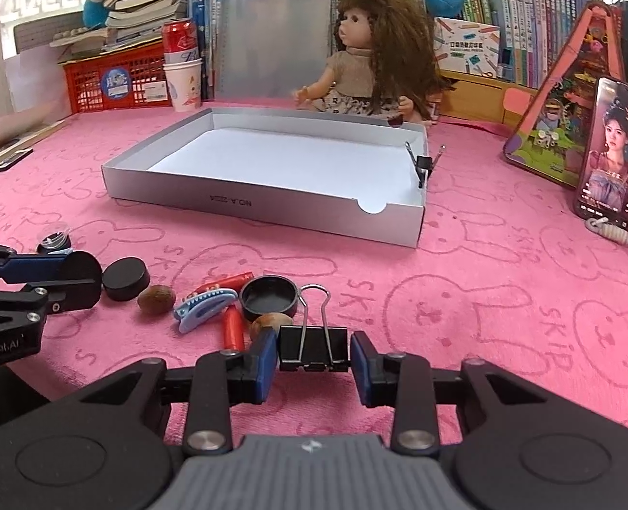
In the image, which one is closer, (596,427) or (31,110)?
(596,427)

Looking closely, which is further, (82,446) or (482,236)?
(482,236)

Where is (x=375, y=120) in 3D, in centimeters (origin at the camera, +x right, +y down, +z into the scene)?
(7.9, -17.2, 43.4)

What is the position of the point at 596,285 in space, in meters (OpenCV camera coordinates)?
(0.232, 0.026, 0.227)

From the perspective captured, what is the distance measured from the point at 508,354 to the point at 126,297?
0.24 m

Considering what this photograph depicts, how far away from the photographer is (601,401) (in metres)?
0.14

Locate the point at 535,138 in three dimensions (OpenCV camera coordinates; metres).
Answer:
(0.288, -0.150, 0.385)

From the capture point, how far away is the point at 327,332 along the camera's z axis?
0.14 metres

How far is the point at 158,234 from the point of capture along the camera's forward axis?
27.5 centimetres

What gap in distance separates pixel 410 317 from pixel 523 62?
1.855ft

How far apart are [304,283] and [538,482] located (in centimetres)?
19.9

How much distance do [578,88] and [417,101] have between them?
240 millimetres

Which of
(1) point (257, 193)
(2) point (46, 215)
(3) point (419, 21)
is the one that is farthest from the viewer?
(3) point (419, 21)

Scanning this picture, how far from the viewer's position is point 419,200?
0.31m

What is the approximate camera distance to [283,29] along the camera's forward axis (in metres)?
0.58

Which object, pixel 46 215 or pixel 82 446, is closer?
pixel 82 446

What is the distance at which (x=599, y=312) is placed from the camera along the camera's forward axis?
0.662 ft

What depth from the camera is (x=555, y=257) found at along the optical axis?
257mm

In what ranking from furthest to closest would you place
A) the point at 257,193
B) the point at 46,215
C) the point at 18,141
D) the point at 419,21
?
the point at 18,141 → the point at 419,21 → the point at 46,215 → the point at 257,193

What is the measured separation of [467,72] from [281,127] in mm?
350

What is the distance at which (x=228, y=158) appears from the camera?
39.9 cm

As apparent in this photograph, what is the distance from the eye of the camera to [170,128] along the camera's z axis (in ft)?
1.34

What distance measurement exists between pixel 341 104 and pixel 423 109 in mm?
132
